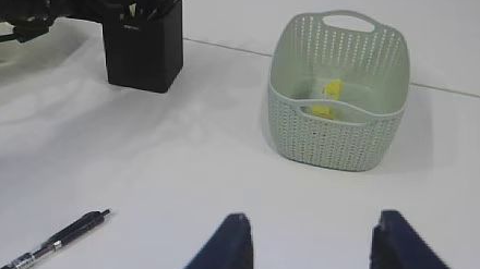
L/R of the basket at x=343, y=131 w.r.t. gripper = Right.
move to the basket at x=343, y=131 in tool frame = 1.6 inches to the right, 6.7 inches down and 15.5 inches forward.
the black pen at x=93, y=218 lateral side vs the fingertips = Left.
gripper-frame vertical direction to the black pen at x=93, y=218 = Down.
